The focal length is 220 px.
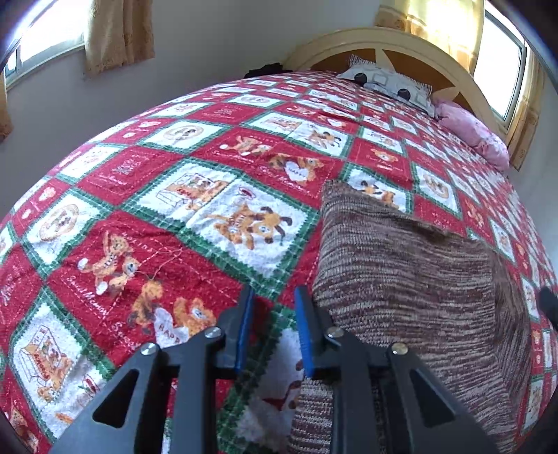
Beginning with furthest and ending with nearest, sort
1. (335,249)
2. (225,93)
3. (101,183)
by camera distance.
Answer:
1. (225,93)
2. (101,183)
3. (335,249)

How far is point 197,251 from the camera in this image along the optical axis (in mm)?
134

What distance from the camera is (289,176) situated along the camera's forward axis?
20.1cm

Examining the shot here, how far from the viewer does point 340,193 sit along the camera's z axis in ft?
0.479

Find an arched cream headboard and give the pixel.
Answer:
[390, 42]

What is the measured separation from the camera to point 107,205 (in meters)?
0.146

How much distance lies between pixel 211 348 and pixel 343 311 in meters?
0.063

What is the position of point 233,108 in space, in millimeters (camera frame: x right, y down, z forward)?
(-68, -224, 315)

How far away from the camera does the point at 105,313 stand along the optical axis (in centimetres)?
9.3

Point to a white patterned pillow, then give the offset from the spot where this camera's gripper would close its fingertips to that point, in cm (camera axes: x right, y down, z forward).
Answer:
(387, 81), offset (65.3, -92.1, 70.7)

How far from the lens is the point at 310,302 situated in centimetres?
9.9

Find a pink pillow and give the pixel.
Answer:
(470,129)

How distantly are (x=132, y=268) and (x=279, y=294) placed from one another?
97 mm

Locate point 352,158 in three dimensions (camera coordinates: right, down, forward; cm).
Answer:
(10.1, -10.1, 24.6)

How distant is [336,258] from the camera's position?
0.372ft

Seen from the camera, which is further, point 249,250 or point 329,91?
point 329,91

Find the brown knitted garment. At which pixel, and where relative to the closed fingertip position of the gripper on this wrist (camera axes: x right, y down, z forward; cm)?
(412, 279), offset (7.9, -1.1, -2.9)

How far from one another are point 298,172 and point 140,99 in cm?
119.9

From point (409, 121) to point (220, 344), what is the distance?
779 mm

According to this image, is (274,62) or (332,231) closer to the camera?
(332,231)

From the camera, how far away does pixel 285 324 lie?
0.112 m
